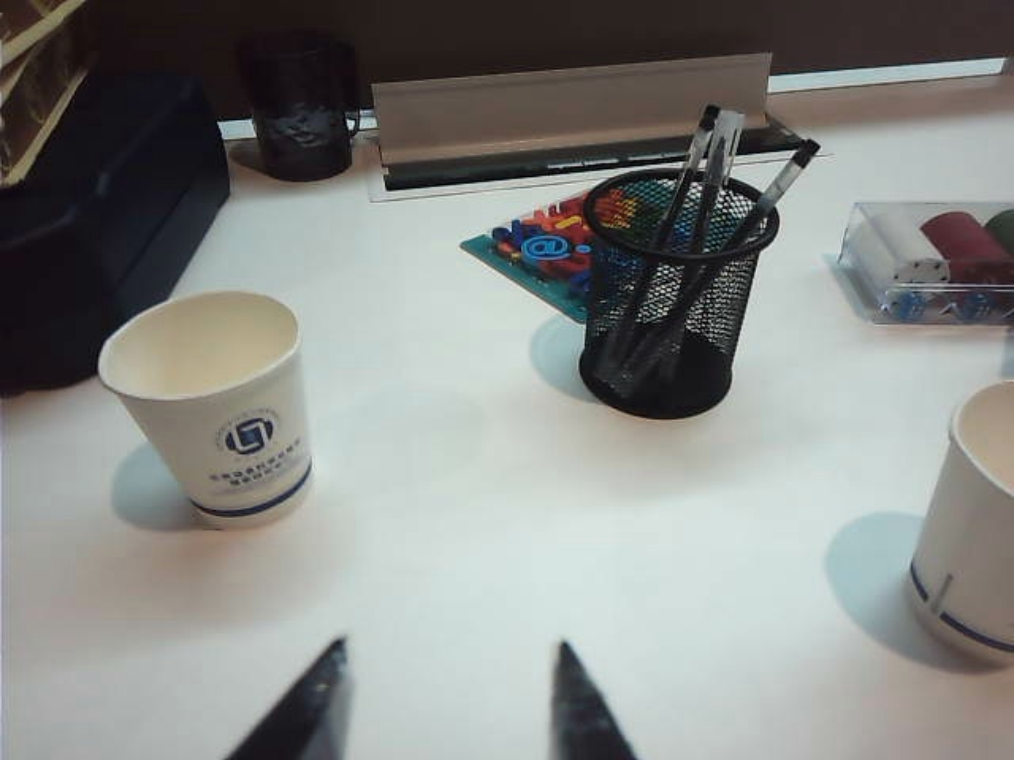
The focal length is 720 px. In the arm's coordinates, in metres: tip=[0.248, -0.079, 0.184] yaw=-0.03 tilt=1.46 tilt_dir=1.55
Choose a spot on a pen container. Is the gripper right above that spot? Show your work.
Pen container: at (667, 300)
Spot straight below the gripper: below the picture
Gap right in the picture ≈ 0.068 m
Gap up in the picture ≈ 0.232 m
Picture right, in the arm's axes = (cos(yaw), sin(yaw)) = (cos(-0.03), sin(-0.03)) = (1.000, -0.030)
Picture up, in the arm's axes = (-sin(yaw), cos(yaw)) = (0.030, 1.000)
Move = gap right × picture right + gap up × picture up = 0.068 × (1.000, -0.030) + 0.232 × (0.030, 1.000) = (0.075, 0.230) m
Goal = tip + move = (0.248, -0.079) + (0.075, 0.230) = (0.323, 0.151) m
Distance to move = √(0.075² + 0.230²) = 0.242 m
Lined up (within 0.02 m)? 0.242 ≥ 0.02, so no
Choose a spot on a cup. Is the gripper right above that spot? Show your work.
Cup: at (202, 368)
Spot straight below the gripper: below the picture
Gap right in the picture ≈ -0.138 m
Gap up in the picture ≈ 0.203 m
Picture right, in the arm's axes = (cos(yaw), sin(yaw)) = (cos(-0.03), sin(-0.03)) = (1.000, -0.030)
Picture up, in the arm's axes = (-sin(yaw), cos(yaw)) = (0.030, 1.000)
Move = gap right × picture right + gap up × picture up = -0.138 × (1.000, -0.030) + 0.203 × (0.030, 1.000) = (-0.132, 0.207) m
Goal = tip + move = (0.248, -0.079) + (-0.132, 0.207) = (0.116, 0.128) m
Distance to move = √((-0.132)² + 0.207²) = 0.246 m
Lined up (within 0.02 m)? 0.246 ≥ 0.02, so no
